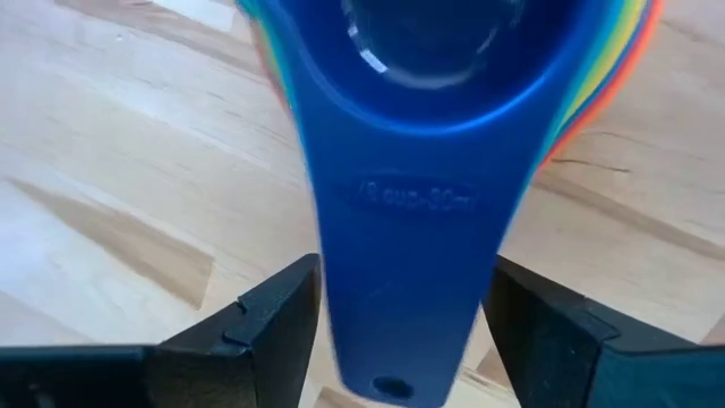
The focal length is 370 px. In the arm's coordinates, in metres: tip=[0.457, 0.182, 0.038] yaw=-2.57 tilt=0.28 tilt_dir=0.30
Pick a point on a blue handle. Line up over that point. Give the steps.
Blue handle: at (403, 215)
Spot straight below the gripper: (406, 268)
Offset right in the picture ≈ 0.003 m
Offset up in the picture ≈ 0.025 m
Picture right, in the arm's axes = (cos(yaw), sin(yaw)) = (cos(-2.57), sin(-2.57)) = (-0.841, -0.541)
Picture up, in the arm's axes = (-sin(yaw), cos(yaw)) = (0.541, -0.841)
Move = offset right × picture right + offset up × picture up = 0.003 × (-0.841, -0.541) + 0.025 × (0.541, -0.841) = (0.011, -0.023) m
Target = tip + move = (0.457, 0.182) + (0.011, -0.023) = (0.468, 0.159) m
Length of the move = √(0.011² + (-0.023)²) = 0.025 m
Lined up to begin with (within 0.02 m)? 0.025 ≥ 0.02, so no
